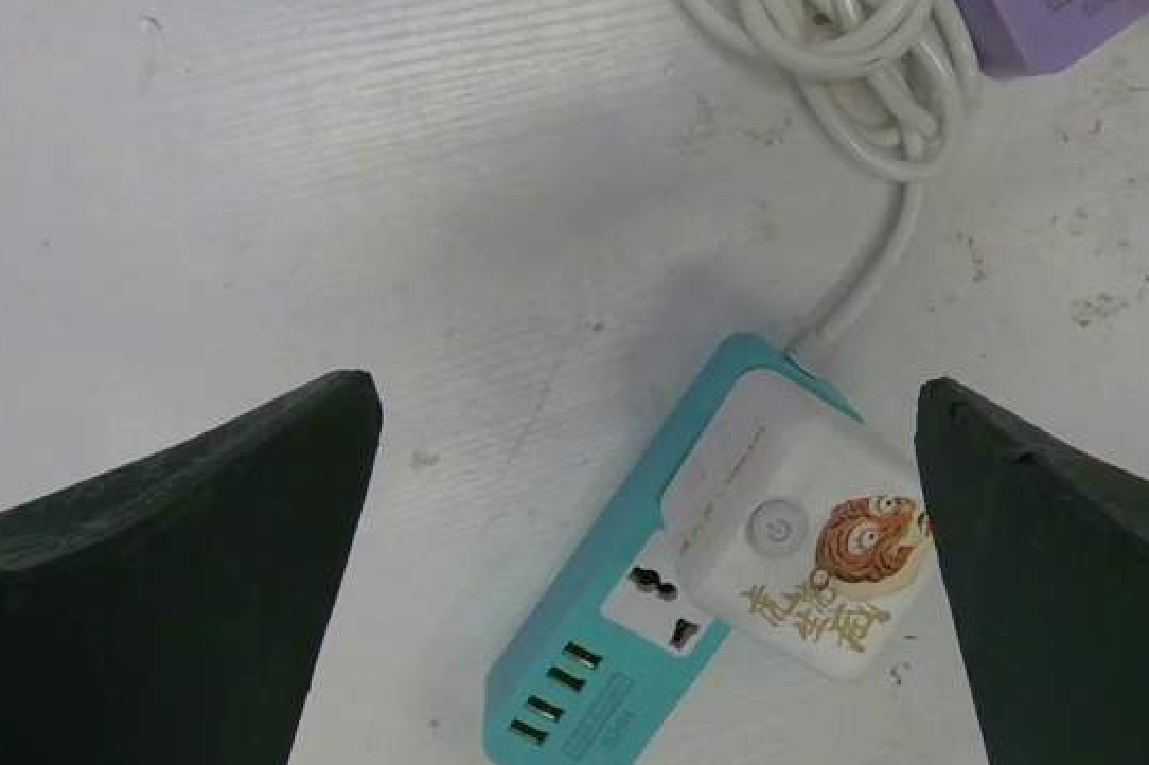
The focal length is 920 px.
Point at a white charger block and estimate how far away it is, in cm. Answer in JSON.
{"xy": [796, 522], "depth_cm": 22.3}
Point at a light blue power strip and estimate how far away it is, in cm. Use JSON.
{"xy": [590, 683], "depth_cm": 29.1}
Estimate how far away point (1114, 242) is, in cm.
32.0
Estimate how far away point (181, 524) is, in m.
0.09
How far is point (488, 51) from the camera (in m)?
0.28
